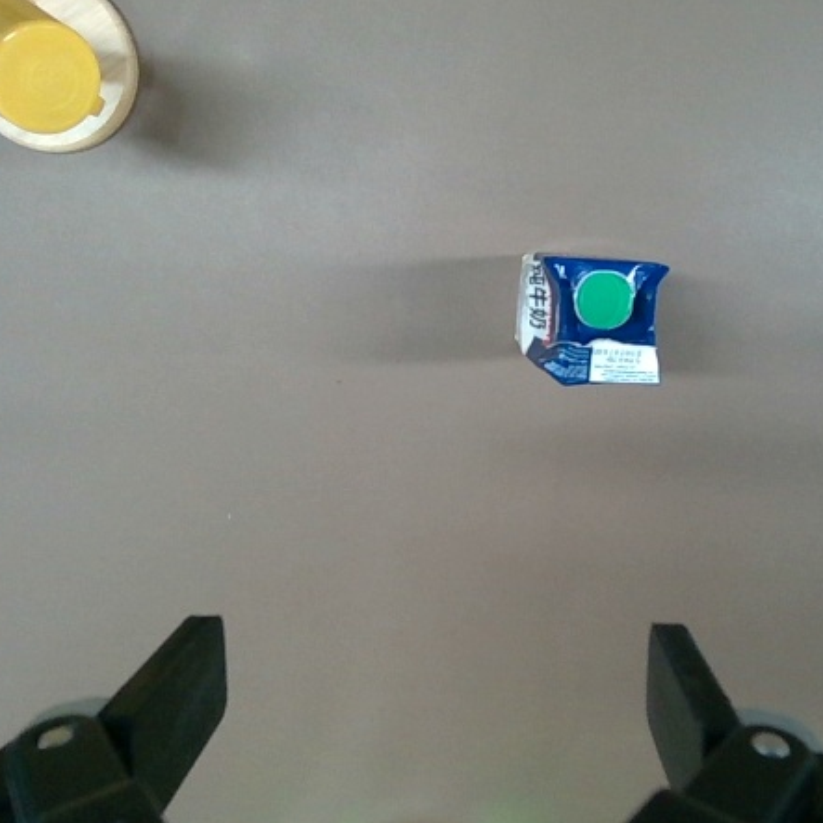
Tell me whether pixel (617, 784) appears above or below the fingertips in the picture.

below

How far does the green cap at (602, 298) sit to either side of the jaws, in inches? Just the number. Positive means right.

2.9

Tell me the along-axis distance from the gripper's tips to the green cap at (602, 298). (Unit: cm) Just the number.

23.6

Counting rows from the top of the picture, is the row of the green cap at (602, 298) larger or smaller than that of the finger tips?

smaller

